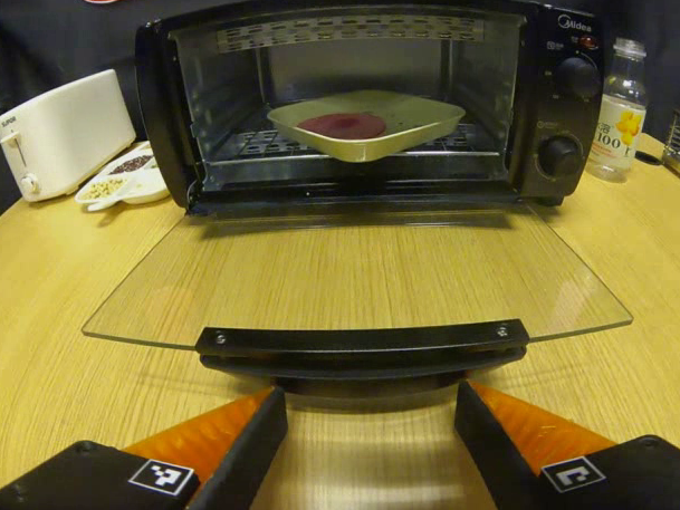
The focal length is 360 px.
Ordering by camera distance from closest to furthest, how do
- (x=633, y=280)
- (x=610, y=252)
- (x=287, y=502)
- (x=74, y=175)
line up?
(x=287, y=502) < (x=633, y=280) < (x=610, y=252) < (x=74, y=175)

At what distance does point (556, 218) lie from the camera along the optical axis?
25.1cm

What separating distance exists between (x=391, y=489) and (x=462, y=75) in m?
0.385

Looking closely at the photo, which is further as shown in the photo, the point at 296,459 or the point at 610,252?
the point at 610,252

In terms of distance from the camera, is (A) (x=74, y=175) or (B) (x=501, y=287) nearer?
(B) (x=501, y=287)

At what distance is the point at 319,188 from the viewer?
0.256m

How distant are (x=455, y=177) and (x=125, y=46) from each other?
59.8 centimetres

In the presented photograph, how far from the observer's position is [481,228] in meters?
0.251

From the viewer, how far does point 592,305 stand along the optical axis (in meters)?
0.176

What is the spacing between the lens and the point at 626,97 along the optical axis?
231mm

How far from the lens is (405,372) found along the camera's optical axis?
0.436 ft

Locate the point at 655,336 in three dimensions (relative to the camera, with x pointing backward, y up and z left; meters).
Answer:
(-0.146, -0.059, -0.188)

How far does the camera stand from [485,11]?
0.158 meters

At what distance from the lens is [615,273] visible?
192 millimetres

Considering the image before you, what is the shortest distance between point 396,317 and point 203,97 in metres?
0.230

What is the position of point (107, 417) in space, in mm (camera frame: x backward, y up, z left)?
(-142, -99, 127)

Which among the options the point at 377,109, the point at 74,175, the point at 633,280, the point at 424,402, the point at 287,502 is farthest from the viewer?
the point at 74,175

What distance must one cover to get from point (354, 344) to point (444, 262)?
0.388ft

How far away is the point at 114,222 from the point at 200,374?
0.231m

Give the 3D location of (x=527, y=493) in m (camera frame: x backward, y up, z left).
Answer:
(-0.061, -0.070, -0.045)

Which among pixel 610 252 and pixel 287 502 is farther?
pixel 610 252

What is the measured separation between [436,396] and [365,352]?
55 mm

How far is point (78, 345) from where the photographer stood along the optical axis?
182mm
